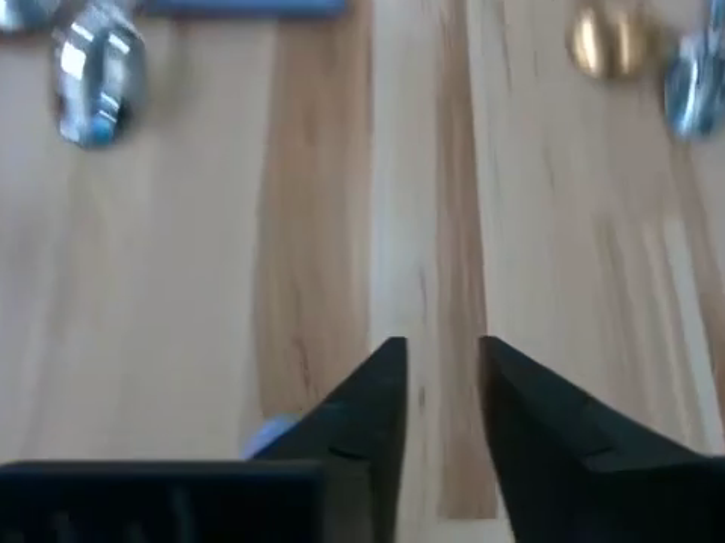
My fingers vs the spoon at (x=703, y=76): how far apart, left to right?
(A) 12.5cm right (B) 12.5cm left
(A) 12.5cm right
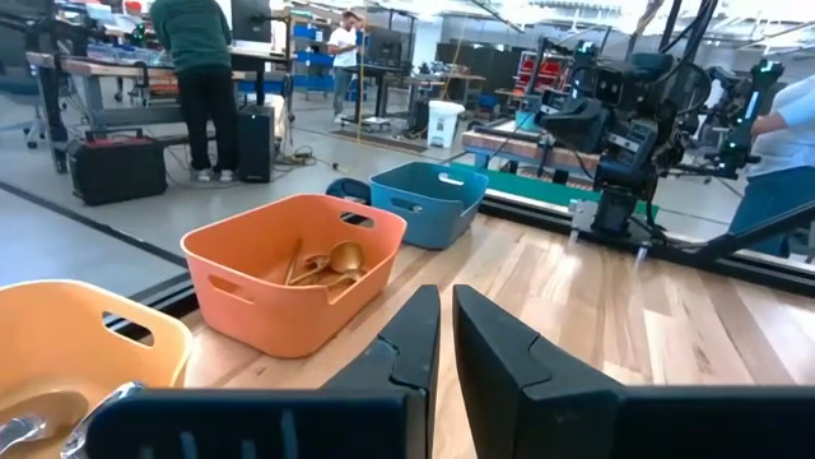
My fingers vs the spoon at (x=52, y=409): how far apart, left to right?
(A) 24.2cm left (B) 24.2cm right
(A) 24.2cm left
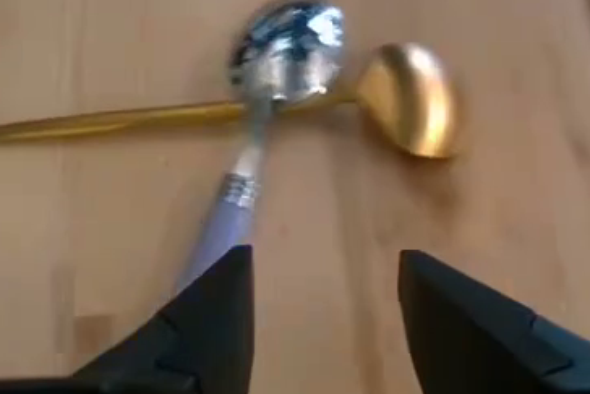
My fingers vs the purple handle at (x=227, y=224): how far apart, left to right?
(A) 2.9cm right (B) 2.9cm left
(B) 2.9cm left
